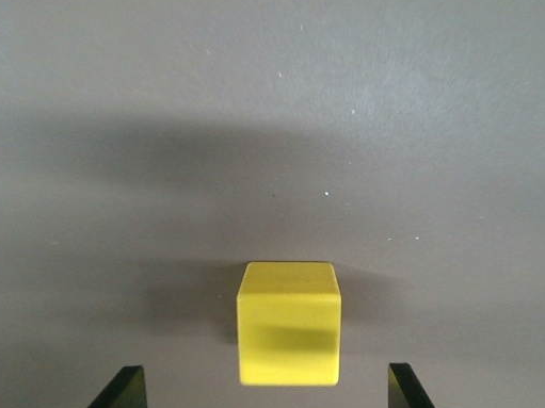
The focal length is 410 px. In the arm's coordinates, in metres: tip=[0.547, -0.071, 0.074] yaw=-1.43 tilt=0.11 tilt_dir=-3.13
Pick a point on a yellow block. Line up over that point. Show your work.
Yellow block: pixel (288, 300)
Where the gripper would land: (272, 331)
Gap right in the image ≈ 0.007 m
Gap up in the image ≈ 0.015 m
Image right, in the arm's axes = (cos(yaw), sin(yaw)) = (cos(-1.43), sin(-1.43)) = (0.140, -0.990)
Image up, in the arm's axes = (-sin(yaw), cos(yaw)) = (0.990, 0.140)
Move = gap right × image right + gap up × image up = 0.007 × (0.140, -0.990) + 0.015 × (0.990, 0.140) = (0.016, -0.005) m
New position = tip + move = (0.547, -0.071) + (0.016, -0.005) = (0.563, -0.076) m
Length of the move = √(0.016² + (-0.005)²) = 0.017 m
Lined up already (within 0.02 m)? 0.017 < 0.02, so yes
